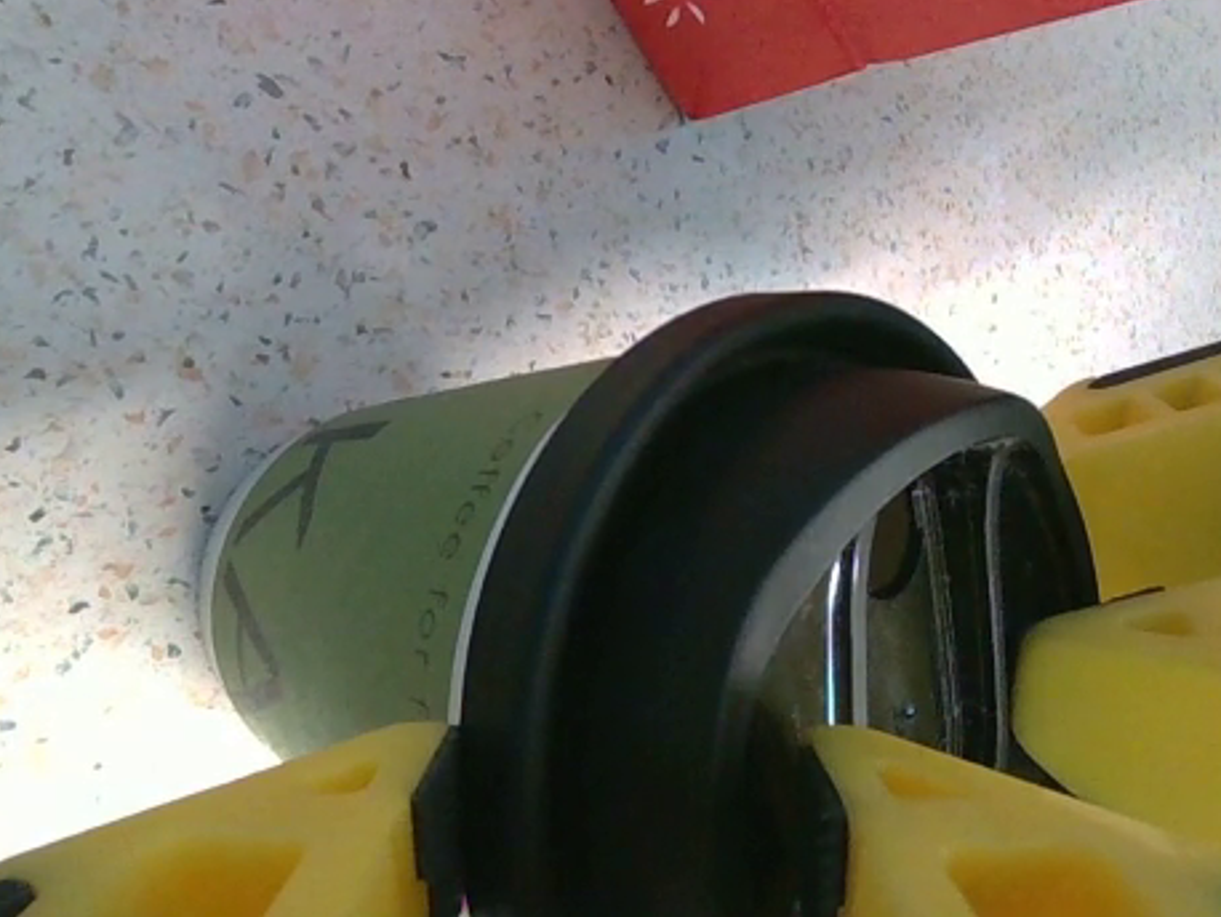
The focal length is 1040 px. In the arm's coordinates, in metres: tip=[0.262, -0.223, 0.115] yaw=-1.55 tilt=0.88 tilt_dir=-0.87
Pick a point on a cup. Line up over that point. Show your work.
Cup: pixel (379, 561)
Going straight down, the gripper lands at: (624, 779)
Error right in the image ≈ -0.003 m
Error up in the image ≈ 0.016 m
Image right, in the arm's axes = (cos(yaw), sin(yaw)) = (cos(-1.55), sin(-1.55)) = (0.021, -1.000)
Image up, in the arm's axes = (-sin(yaw), cos(yaw)) = (1.000, 0.021)
Move = error right × image right + error up × image up = -0.003 × (0.021, -1.000) + 0.016 × (1.000, 0.021) = (0.016, 0.003) m
New position = tip + move = (0.262, -0.223) + (0.016, 0.003) = (0.278, -0.220) m
Length of the move = √(0.016² + 0.003²) = 0.016 m
Already lined up (within 0.02 m)? 0.016 < 0.02, so yes
